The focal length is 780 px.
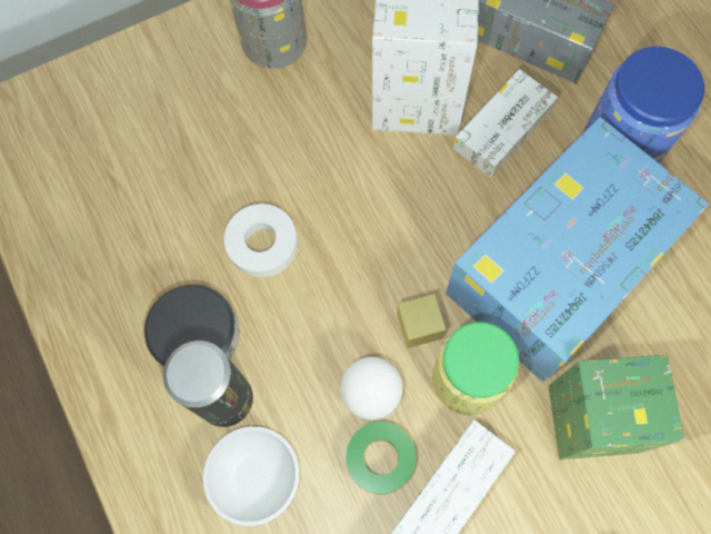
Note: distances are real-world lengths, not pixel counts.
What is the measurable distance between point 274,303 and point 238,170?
0.150m

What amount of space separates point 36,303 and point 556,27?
0.591m

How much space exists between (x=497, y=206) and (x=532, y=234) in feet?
0.392

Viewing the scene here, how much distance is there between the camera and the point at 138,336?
764 millimetres

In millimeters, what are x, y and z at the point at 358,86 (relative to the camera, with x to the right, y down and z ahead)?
(3, -197, 848)

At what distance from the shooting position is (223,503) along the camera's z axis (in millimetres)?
699

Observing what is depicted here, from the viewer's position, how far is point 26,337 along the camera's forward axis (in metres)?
1.547

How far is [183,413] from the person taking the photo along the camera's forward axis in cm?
73.9

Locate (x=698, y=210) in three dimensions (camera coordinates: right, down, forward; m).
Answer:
(0.308, -0.050, 0.689)

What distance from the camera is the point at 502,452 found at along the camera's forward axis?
0.682 meters

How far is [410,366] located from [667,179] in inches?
11.56

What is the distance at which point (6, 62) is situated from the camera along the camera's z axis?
3.231 feet

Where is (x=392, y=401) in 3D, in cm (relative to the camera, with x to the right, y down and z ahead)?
(3.3, 12.0, 69.4)

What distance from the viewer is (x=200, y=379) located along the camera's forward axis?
0.613m

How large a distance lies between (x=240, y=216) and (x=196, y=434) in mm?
215

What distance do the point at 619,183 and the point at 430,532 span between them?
35.2 cm

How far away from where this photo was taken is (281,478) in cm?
71.3

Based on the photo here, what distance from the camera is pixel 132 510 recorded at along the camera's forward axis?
712mm
